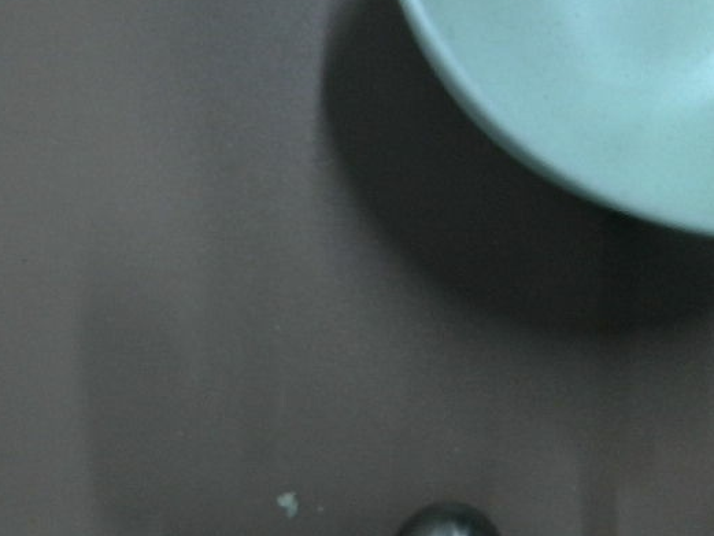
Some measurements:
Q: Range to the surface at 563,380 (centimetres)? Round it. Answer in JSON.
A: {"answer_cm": 16}
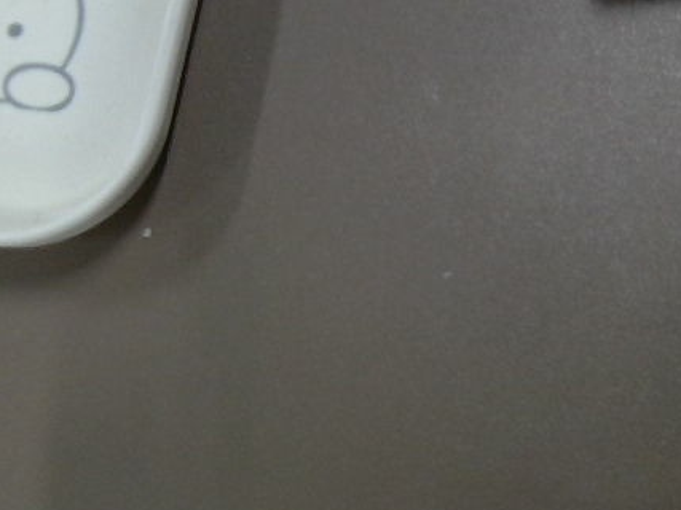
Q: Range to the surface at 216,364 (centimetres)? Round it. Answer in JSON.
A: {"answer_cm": 17}
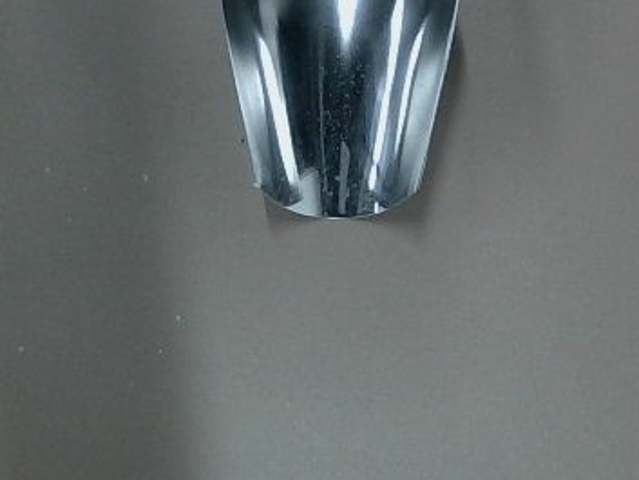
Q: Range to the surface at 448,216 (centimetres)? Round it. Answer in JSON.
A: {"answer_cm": 37}
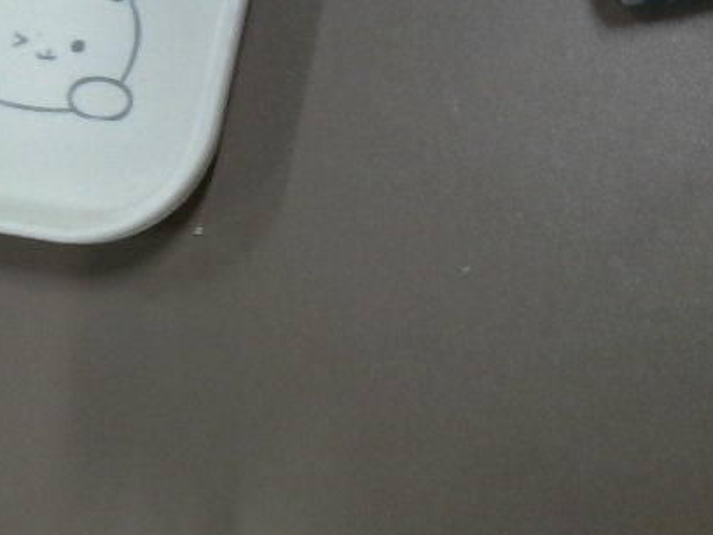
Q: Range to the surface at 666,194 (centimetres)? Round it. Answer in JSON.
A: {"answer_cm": 20}
